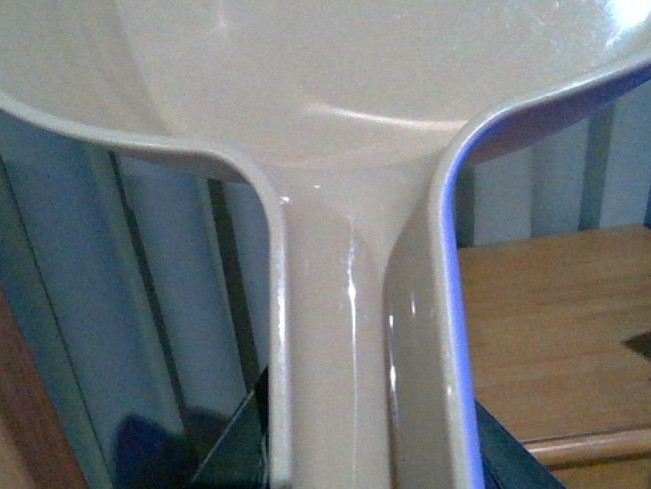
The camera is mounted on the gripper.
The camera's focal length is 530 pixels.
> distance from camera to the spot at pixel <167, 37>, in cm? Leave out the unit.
18.0
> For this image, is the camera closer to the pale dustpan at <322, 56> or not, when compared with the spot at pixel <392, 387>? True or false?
False.
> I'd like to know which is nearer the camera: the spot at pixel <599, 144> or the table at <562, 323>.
table at <562, 323>
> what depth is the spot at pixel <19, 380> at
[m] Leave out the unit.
0.362
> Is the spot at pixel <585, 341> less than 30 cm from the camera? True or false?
False.
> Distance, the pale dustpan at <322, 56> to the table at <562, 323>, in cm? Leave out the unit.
54.3
